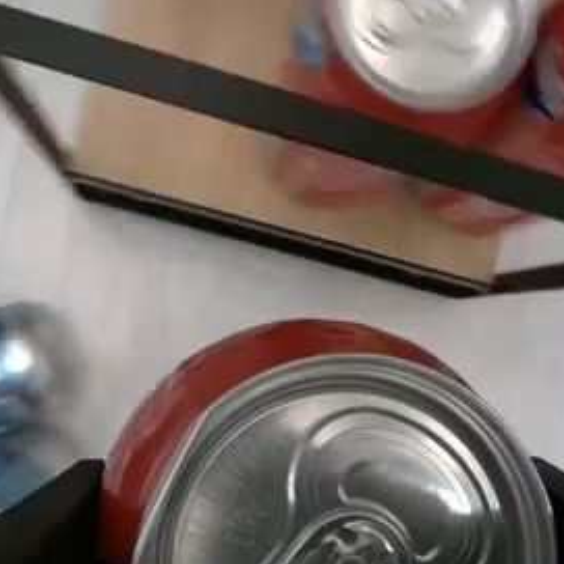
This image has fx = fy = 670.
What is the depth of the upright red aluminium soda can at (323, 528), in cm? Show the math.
True size ≈ 5.8 cm
Opposite edges: (100, 528), (554, 528)
Apparent size = 554 − 100 = 454 px
Distance = focal length × true size / apparent size = 670 × 5.8 / 454 = 8.6 cm
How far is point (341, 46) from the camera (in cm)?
18.0
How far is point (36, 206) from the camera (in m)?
0.336
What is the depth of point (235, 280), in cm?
34.6
